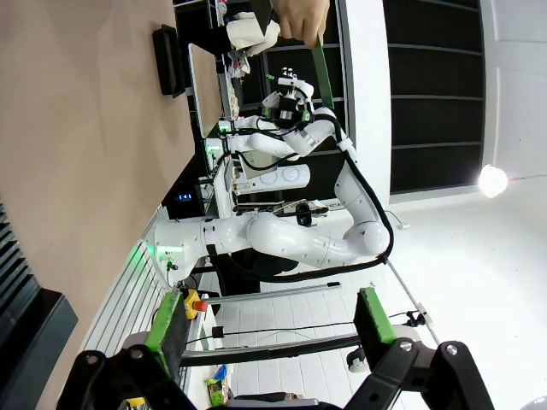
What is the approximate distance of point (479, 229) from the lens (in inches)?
161.16

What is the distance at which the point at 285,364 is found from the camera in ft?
8.586

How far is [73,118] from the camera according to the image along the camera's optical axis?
1.006 feet

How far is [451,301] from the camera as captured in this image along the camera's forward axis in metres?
2.972

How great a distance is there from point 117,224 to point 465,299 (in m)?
3.629

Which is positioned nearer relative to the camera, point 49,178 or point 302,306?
point 49,178

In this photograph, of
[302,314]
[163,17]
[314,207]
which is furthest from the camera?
[302,314]

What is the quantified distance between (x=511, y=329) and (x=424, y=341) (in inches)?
40.07

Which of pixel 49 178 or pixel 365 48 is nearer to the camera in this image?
pixel 49 178

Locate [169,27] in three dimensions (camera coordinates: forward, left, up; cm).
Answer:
(66.5, 26.4, 46.5)

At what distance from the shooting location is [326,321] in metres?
3.158

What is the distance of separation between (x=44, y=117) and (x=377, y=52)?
190.32 inches

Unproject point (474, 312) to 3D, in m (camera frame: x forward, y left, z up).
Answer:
(2.734, -2.194, -1.115)

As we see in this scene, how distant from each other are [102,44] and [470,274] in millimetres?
4120

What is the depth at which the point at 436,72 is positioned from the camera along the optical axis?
4381mm

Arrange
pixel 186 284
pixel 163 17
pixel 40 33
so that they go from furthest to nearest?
pixel 186 284 > pixel 163 17 > pixel 40 33

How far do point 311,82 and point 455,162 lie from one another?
3.101m

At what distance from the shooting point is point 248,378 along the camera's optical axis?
8.241 feet

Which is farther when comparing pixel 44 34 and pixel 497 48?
pixel 497 48

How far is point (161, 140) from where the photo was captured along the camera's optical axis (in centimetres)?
65.7

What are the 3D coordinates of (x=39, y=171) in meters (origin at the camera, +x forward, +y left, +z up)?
(0.243, 0.231, 0.038)

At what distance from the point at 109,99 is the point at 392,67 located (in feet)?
16.243

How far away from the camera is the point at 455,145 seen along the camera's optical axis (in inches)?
195.02
